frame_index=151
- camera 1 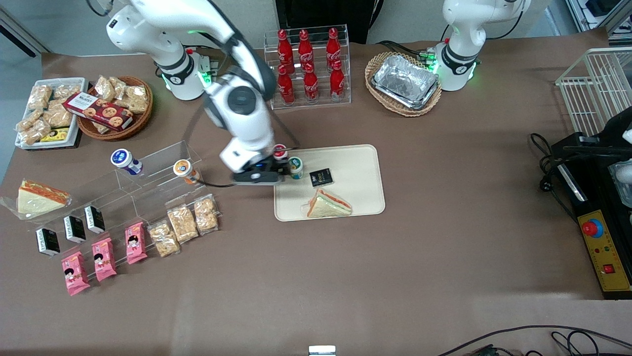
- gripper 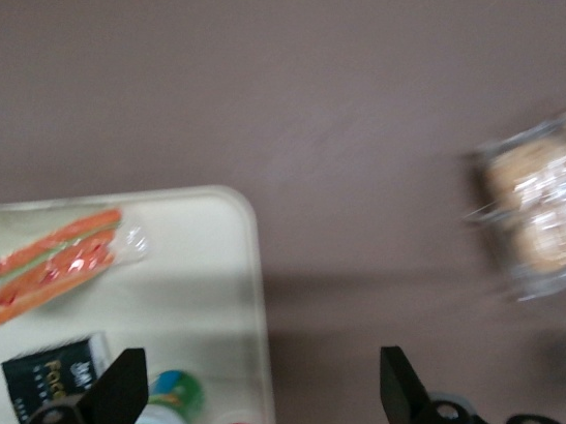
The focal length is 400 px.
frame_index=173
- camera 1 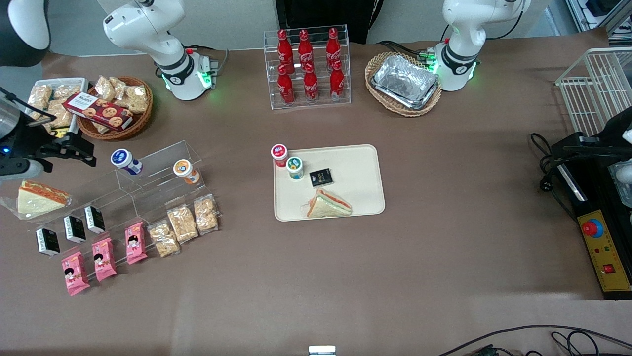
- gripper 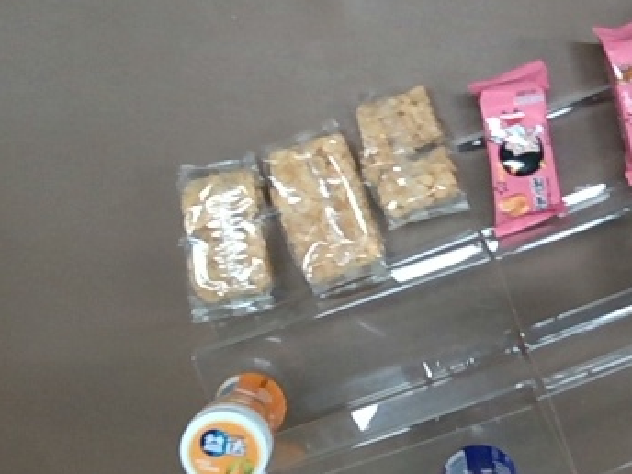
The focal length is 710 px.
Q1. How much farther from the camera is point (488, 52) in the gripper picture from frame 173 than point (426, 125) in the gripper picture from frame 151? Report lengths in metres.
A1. 0.222 metres

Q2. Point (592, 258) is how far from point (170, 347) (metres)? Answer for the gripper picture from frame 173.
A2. 0.369 metres

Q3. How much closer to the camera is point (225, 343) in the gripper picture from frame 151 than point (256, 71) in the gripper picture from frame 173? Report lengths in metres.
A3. 0.250 metres

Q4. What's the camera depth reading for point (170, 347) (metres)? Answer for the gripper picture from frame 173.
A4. 0.631 metres

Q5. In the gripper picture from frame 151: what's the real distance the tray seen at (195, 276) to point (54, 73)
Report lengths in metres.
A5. 0.211 metres

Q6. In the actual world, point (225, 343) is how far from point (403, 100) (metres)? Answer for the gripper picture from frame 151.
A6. 0.261 metres

